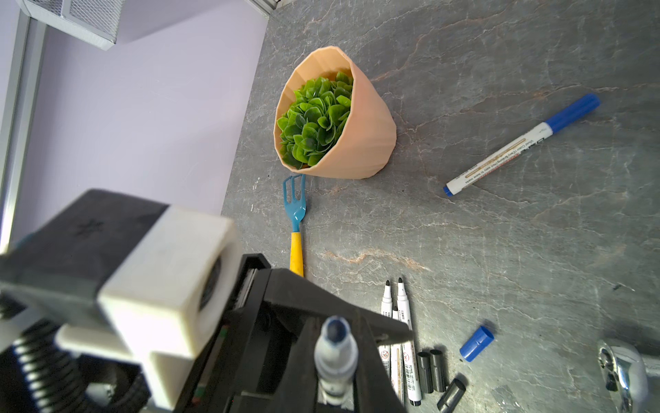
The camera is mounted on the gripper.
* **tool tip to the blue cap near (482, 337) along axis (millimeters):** 79
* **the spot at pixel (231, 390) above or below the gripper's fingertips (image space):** below
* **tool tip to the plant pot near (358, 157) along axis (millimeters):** 199
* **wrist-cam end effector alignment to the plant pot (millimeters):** 32 right, then 7 up
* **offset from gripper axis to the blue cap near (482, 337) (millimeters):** 144 right, then 124 down
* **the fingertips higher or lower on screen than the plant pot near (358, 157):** lower
